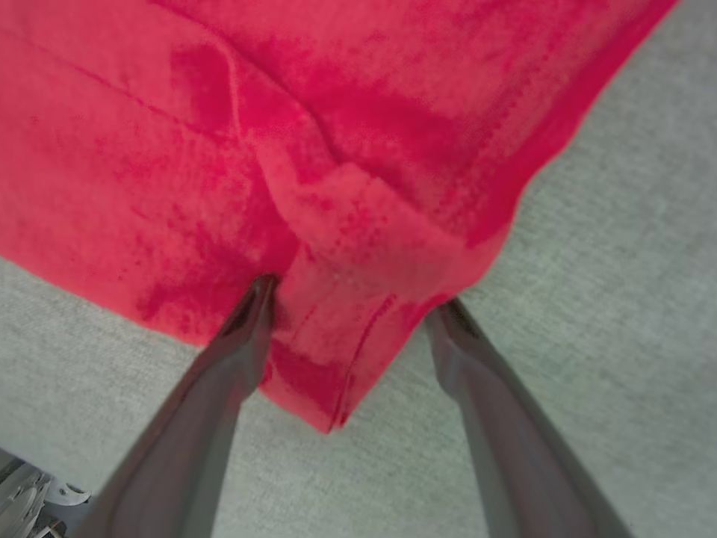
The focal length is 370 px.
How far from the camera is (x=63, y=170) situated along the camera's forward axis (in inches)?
3.62

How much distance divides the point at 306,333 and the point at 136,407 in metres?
0.074

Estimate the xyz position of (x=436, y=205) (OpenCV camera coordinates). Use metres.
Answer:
(0.018, -0.015, 0.086)

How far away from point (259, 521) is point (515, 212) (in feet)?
0.464

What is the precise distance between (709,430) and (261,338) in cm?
13.1

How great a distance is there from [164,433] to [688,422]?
0.449ft

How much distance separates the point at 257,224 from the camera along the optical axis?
3.64 inches

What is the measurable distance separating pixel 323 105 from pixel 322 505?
130 millimetres

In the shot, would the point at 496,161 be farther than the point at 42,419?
No

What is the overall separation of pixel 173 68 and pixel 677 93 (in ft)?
0.368

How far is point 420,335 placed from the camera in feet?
0.331

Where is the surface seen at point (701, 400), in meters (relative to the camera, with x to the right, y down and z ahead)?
(0.096, 0.037, 0.103)

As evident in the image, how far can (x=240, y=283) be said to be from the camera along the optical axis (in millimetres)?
99

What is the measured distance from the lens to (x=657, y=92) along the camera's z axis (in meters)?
0.078

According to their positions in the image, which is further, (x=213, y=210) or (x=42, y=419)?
(x=42, y=419)

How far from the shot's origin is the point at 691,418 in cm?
10.5

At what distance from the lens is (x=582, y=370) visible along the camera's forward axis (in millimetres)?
101

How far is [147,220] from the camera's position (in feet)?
0.310

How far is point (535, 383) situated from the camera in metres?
0.104

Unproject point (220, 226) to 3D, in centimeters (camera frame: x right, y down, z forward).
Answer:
(-3.6, -1.1, 9.3)
